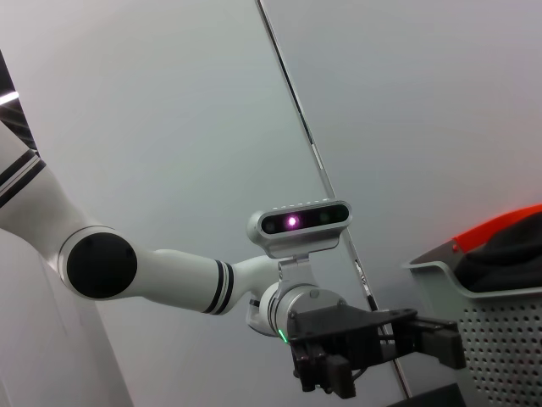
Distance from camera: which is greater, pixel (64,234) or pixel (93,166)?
Pixel (93,166).
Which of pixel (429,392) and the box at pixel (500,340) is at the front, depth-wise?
The box at pixel (500,340).
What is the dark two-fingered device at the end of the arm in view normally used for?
Gripping and picking up objects
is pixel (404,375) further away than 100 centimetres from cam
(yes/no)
No.
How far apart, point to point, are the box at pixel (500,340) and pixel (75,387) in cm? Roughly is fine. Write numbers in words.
Ninety-one centimetres.
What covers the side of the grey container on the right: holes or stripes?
Holes
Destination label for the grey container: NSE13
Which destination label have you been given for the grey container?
The destination label for the grey container is NSE13.
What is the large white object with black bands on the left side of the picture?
It is a robot arm.
